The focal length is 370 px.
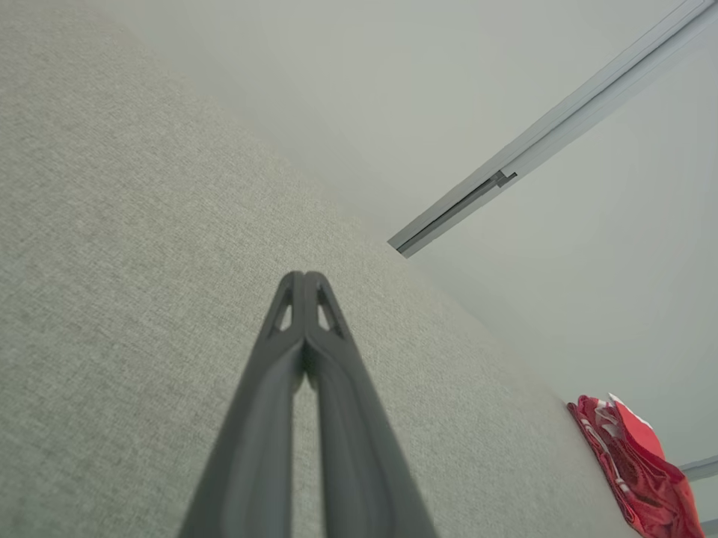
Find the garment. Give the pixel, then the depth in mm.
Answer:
[640, 471], 485 mm

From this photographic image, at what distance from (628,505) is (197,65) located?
906 mm

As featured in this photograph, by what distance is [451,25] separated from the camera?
0.564m

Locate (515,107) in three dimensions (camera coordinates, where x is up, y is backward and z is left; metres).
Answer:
(0.268, -0.627, -0.257)

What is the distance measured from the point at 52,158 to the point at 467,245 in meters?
0.725

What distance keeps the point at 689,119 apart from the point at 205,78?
81.4cm

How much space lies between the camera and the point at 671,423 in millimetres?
1015

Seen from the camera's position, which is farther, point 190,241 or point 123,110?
point 123,110

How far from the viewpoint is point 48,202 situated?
0.531 ft

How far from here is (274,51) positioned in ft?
1.951

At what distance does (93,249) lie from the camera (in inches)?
6.58

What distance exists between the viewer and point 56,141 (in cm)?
18.5

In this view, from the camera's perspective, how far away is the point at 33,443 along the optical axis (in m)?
0.114

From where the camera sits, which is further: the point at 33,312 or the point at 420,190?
the point at 420,190

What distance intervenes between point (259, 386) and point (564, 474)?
17.57 inches

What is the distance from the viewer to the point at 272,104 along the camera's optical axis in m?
0.644

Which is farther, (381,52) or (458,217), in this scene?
(458,217)

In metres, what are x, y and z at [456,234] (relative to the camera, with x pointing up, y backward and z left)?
(0.072, -0.778, -0.197)
